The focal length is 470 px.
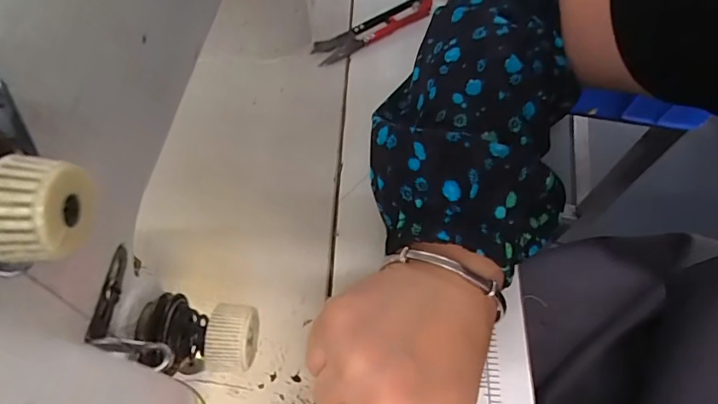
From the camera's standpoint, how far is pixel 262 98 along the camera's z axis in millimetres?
339

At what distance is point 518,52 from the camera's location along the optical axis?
26.9 cm

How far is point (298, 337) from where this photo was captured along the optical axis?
26.6 cm

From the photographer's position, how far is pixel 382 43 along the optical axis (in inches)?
14.34

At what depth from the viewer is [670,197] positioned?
117.7 cm

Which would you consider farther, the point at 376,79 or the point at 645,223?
the point at 645,223

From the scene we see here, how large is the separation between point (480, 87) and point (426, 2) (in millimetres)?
147

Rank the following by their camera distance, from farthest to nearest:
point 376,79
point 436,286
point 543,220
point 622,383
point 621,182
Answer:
point 621,182
point 622,383
point 376,79
point 543,220
point 436,286

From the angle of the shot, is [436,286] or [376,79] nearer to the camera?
[436,286]

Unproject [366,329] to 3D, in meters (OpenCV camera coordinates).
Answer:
(0.003, 0.052, 0.196)

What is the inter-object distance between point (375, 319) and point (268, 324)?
0.301 ft

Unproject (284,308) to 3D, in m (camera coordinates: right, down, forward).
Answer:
(-0.043, 0.061, 0.273)

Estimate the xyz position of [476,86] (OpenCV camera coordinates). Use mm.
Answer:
(65, -64, 262)

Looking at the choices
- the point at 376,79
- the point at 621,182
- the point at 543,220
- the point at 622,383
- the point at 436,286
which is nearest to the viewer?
the point at 436,286

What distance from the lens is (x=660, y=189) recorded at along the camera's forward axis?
1.152 meters

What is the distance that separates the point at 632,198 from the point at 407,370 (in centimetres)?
116.7

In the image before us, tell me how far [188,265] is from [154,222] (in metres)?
0.036

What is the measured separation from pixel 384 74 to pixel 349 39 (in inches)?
1.56

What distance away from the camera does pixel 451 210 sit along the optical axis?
0.760 feet

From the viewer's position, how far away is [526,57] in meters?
0.273

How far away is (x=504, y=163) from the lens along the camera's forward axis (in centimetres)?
23.4

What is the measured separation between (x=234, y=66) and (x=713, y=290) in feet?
1.074

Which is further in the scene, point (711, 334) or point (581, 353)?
point (581, 353)
